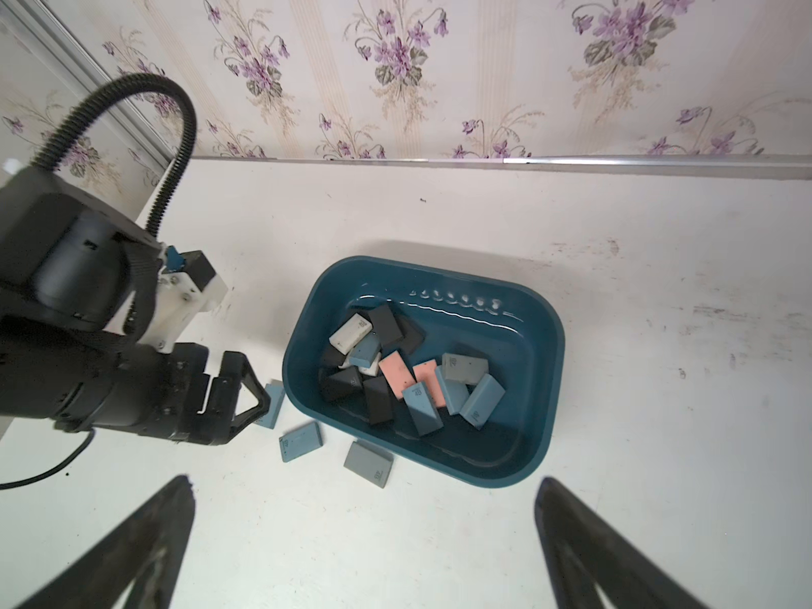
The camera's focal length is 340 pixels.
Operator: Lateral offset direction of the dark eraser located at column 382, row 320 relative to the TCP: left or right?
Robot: From what I can see, right.
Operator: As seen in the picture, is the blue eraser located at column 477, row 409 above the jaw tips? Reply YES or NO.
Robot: YES.
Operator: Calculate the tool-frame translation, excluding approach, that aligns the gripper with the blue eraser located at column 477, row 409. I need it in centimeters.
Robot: Move the gripper 11.0 centimeters right and 13.7 centimeters down.
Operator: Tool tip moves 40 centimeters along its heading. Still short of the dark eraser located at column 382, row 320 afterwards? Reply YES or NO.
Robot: NO
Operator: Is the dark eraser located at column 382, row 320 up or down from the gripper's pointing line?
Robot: For pointing at the dark eraser located at column 382, row 320, the required vertical shift in the gripper's frame is down.
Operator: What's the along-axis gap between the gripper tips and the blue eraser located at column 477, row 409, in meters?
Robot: Around 0.182 meters forward.
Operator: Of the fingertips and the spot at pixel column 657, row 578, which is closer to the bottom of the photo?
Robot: The spot at pixel column 657, row 578 is closer to the bottom edge than the fingertips.
